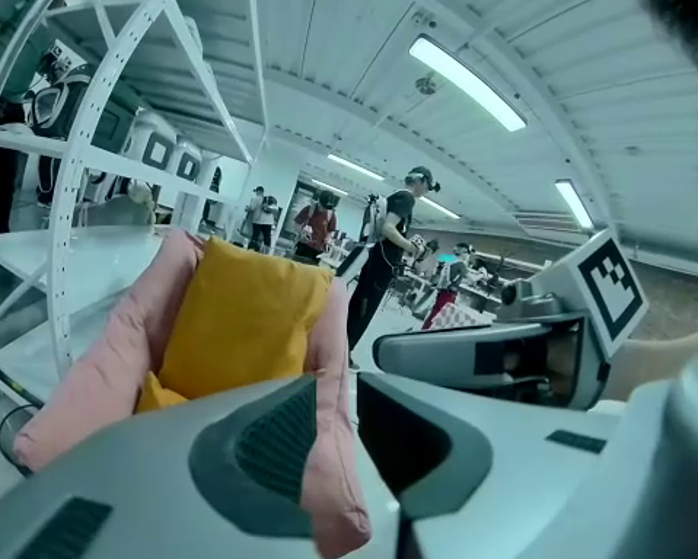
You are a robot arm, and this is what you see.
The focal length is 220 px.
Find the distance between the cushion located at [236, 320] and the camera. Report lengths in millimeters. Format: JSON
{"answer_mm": 492}
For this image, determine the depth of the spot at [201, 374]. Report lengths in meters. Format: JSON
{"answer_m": 0.430}
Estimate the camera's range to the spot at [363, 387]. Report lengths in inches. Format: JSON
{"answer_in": 3.9}
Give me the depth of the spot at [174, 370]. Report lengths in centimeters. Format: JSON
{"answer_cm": 41.6}
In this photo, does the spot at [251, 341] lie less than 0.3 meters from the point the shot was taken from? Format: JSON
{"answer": false}
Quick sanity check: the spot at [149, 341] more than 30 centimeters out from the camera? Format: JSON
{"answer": true}
